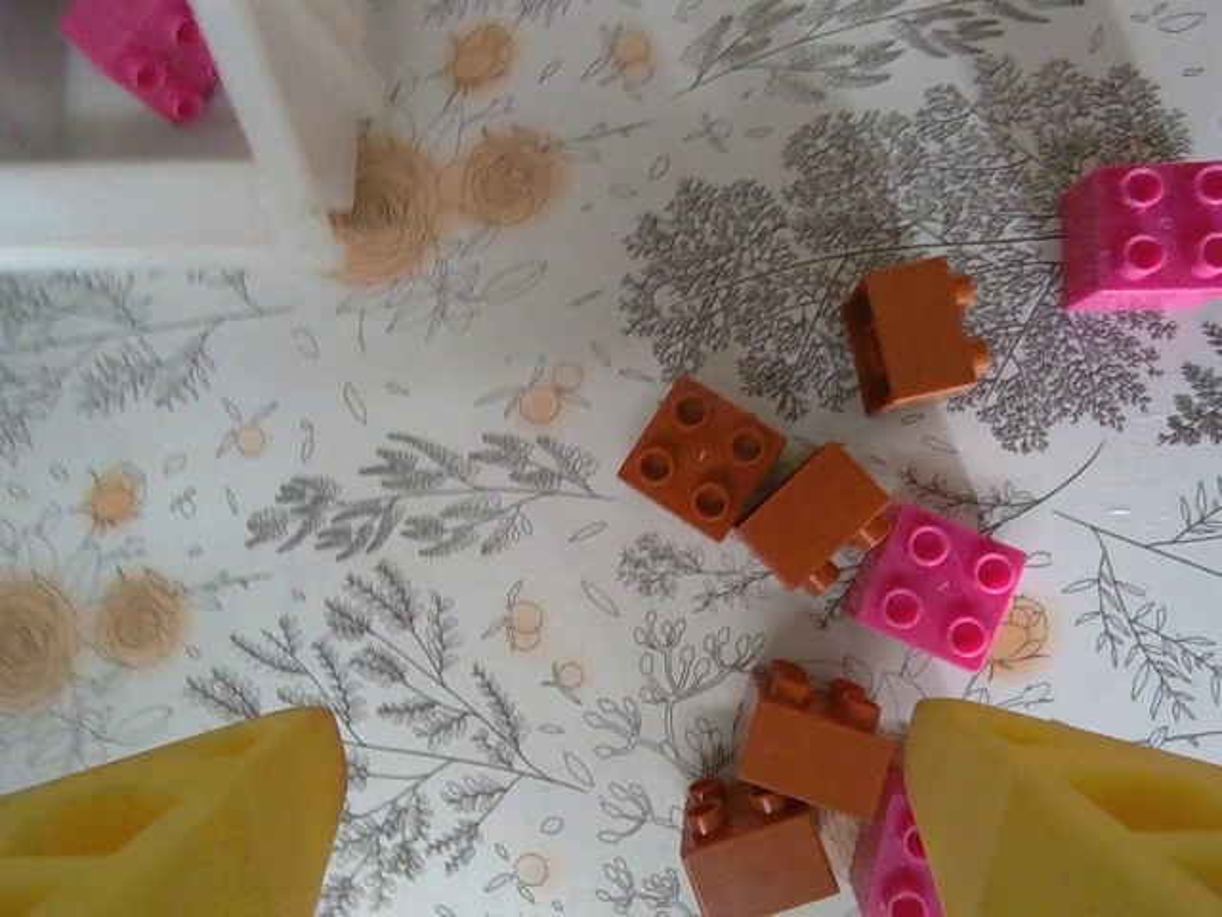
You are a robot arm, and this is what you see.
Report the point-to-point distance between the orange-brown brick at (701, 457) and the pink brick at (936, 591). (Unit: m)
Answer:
0.065 metres
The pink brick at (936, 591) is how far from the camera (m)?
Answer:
0.179 metres
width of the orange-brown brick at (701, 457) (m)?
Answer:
0.031 metres
